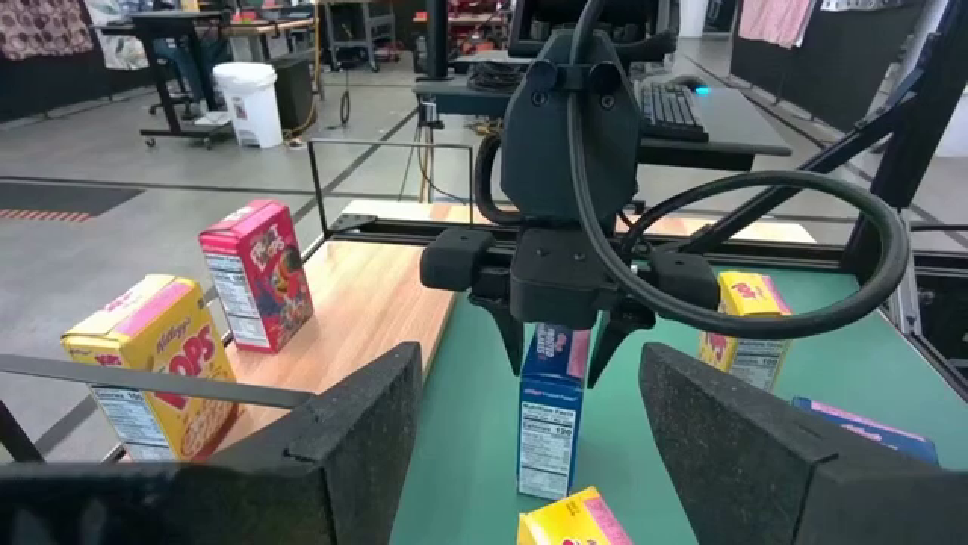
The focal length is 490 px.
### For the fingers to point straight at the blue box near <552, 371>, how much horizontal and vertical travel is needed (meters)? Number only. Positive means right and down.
[0.031, 0.112]

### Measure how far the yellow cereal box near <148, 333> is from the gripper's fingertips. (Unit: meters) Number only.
0.286

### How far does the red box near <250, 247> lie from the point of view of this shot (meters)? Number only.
0.408

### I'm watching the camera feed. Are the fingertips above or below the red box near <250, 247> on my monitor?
below

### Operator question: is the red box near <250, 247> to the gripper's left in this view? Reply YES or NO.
YES

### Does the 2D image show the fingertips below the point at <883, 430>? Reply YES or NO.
NO

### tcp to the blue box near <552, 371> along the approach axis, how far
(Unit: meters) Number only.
0.184

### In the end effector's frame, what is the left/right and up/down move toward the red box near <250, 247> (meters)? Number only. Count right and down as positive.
[-0.210, 0.061]

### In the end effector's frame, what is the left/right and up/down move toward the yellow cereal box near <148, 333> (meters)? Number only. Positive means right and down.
[-0.218, 0.078]

